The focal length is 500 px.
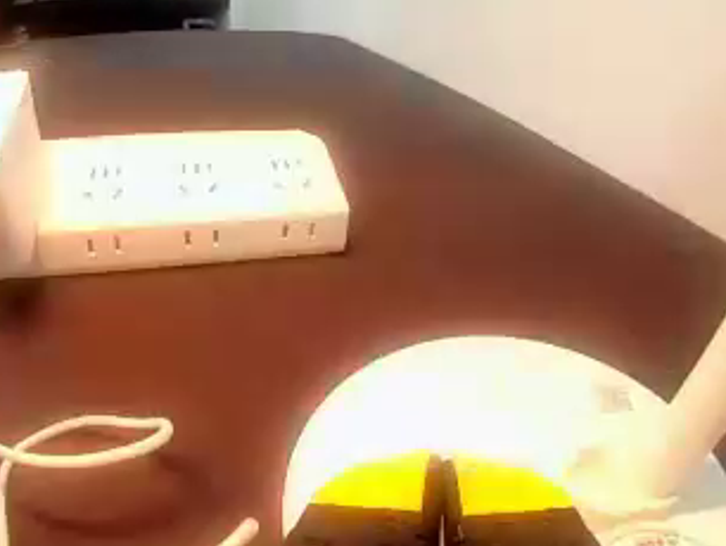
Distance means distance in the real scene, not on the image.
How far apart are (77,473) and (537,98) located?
1.628 feet

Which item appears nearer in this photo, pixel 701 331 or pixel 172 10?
pixel 701 331

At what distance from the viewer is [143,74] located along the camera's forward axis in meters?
0.45

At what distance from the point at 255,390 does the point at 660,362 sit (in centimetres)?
17.4

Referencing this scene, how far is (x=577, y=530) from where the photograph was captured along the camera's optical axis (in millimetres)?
72

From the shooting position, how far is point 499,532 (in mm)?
76

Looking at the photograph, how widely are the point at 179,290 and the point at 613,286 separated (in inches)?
8.52

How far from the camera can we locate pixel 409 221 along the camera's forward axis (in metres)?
0.28

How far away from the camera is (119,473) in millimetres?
128

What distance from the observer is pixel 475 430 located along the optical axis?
0.14m

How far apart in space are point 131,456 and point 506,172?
12.54 inches

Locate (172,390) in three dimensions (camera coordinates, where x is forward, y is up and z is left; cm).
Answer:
(15.8, -4.0, 6.5)

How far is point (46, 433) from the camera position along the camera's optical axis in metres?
0.13

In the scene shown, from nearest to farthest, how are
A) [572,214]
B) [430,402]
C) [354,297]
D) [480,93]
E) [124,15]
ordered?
[430,402], [354,297], [572,214], [480,93], [124,15]

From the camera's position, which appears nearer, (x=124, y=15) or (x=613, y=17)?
(x=613, y=17)

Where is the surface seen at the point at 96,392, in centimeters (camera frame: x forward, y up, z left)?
(15.0, -4.2, 9.1)

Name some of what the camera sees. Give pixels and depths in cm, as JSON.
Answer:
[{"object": "brown table", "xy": [463, 245], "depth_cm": 26.2}]

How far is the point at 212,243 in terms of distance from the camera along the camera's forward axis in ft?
0.68
